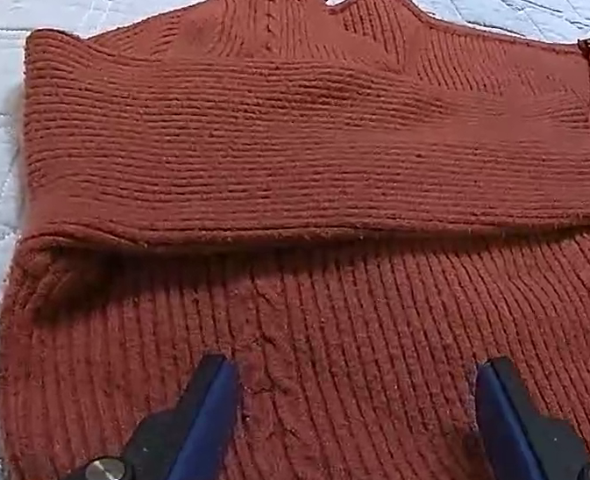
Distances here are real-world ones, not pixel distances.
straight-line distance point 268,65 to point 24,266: 11.6 cm.
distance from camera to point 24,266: 11.7 cm.
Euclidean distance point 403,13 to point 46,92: 16.9 cm.
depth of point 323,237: 14.6 cm.
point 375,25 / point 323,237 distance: 13.0 cm.
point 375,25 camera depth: 22.9 cm.
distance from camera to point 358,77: 19.5 cm.
